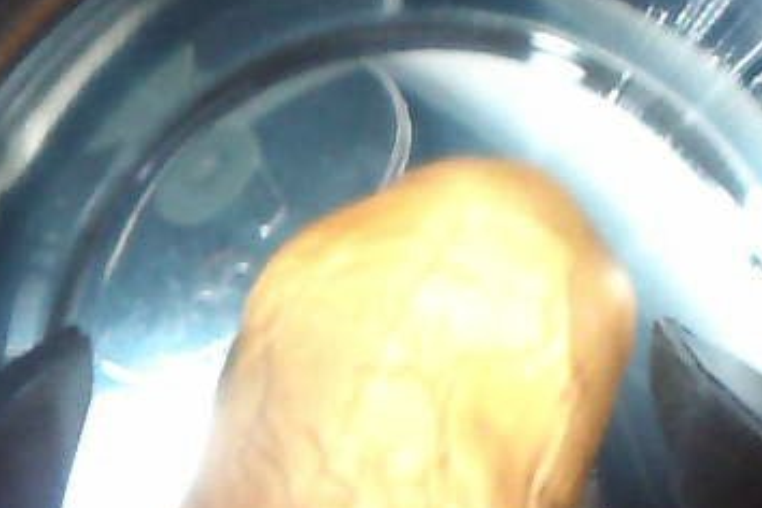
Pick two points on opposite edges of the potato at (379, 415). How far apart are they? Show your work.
True size: about 4.1 cm
Edges: (227, 371), (585, 476)
Size in the image = sqrt((585 - 227)^2 + (476 - 371)^2) = 373 px
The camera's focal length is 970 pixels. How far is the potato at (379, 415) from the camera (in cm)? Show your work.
Depth = focal length * true size / size in the image = 970 * 4.1 / 373 = 10.7 cm
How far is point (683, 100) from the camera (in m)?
0.17
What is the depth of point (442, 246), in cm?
11.1
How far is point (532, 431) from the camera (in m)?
0.10
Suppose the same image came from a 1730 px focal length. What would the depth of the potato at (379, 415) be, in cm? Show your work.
Depth = focal length * true size / size in the image = 1730 * 4.1 / 373 = 19.0 cm
